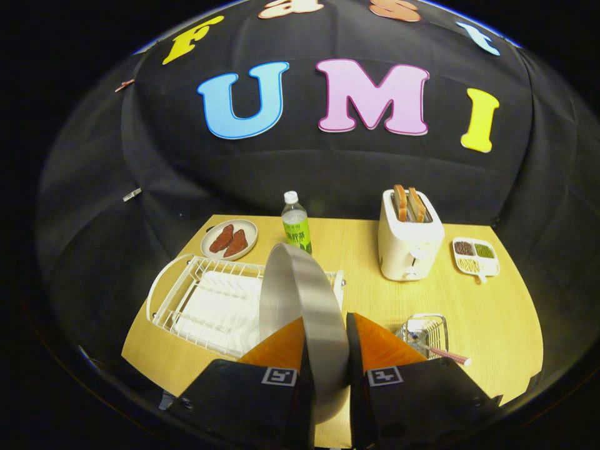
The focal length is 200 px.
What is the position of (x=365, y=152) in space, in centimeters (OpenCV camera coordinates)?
(20.2, -27.4, 60.2)

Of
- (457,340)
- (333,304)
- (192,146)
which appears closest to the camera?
(333,304)

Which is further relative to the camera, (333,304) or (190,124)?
(190,124)

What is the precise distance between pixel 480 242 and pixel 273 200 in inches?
29.88

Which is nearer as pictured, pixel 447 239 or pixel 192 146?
pixel 447 239

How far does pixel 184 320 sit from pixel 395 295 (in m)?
0.528

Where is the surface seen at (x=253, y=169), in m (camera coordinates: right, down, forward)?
(-0.174, -0.228, 0.709)

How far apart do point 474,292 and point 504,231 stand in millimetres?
640

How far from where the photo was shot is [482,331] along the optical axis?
0.248 m

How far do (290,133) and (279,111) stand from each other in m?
0.097

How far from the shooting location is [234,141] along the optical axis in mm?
646

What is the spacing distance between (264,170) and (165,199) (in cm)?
54.8

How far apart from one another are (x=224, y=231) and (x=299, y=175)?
1.115 feet

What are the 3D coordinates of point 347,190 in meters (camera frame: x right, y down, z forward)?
(0.166, -0.140, 0.701)

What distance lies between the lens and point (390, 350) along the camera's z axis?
78 millimetres

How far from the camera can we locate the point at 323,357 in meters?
0.079

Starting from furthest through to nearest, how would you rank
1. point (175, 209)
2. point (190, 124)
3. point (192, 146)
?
point (175, 209) > point (192, 146) > point (190, 124)

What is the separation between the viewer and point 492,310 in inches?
11.06

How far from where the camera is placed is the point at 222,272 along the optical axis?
1.730ft

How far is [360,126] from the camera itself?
0.550m

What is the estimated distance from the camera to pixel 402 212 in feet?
1.327

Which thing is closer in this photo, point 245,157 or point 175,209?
point 245,157

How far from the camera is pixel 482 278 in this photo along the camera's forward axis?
1.156ft
